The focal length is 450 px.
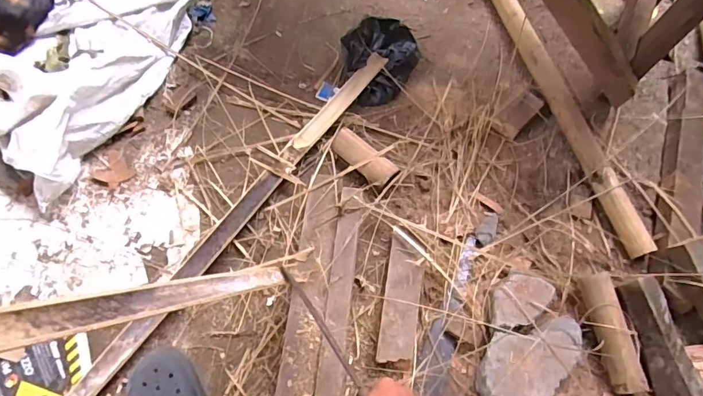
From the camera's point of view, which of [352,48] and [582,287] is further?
[352,48]

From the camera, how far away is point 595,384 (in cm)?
72.6

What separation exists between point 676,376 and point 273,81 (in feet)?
2.87

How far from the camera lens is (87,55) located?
0.92 meters

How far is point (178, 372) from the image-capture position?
684 mm

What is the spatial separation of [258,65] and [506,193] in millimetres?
580

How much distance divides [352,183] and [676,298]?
576 millimetres

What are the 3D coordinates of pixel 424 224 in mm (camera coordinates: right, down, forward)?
(132, 49, 819)

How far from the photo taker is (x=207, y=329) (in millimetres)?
790

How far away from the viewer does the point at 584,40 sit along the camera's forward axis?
858mm

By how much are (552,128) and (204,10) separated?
79.2 cm

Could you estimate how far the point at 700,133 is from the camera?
0.88m

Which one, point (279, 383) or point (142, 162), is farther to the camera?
point (142, 162)

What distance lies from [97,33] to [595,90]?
1043 millimetres

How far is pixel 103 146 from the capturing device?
87.7cm

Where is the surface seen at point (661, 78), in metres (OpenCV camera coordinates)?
(0.678, -0.260, 0.991)

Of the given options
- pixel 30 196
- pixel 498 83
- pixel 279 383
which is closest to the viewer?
pixel 279 383

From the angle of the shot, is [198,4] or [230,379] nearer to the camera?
[230,379]

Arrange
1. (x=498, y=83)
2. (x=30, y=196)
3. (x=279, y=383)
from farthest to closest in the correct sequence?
(x=498, y=83) → (x=30, y=196) → (x=279, y=383)

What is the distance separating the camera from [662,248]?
0.79 metres

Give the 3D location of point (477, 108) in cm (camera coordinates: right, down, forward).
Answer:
(25.6, -18.2, 92.0)

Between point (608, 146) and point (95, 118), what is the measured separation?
1004mm

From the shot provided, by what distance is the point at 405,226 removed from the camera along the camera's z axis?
0.81 metres
